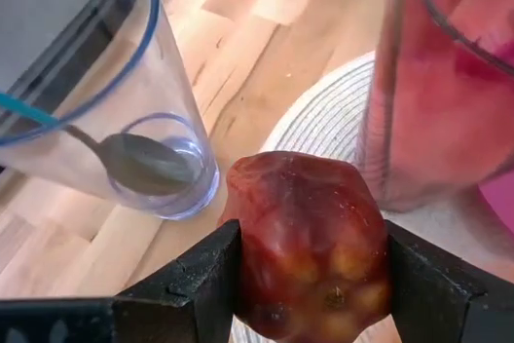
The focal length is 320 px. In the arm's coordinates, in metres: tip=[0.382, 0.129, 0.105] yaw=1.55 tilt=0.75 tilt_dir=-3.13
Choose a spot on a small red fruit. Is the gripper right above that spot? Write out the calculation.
Small red fruit: at (313, 247)
Spot straight below the gripper: (309, 233)
Offset right in the image: about 0.000 m
Offset up in the image: about -0.010 m
Image right, in the arm's axes = (cos(yaw), sin(yaw)) = (cos(1.55), sin(1.55)) = (0.021, 1.000)
Image up, in the arm's axes = (-sin(yaw), cos(yaw)) = (-1.000, 0.021)
Move = offset right * image right + offset up * image up = 0.000 * (0.021, 1.000) + (-0.010) * (-1.000, 0.021) = (0.010, 0.000) m
Goal = tip + move = (0.382, 0.129) + (0.010, 0.000) = (0.392, 0.129) m
Distance to move = sqrt(0.010^2 + 0.000^2) = 0.010 m
Lined up (within 0.02 m)? 0.010 < 0.02, so yes
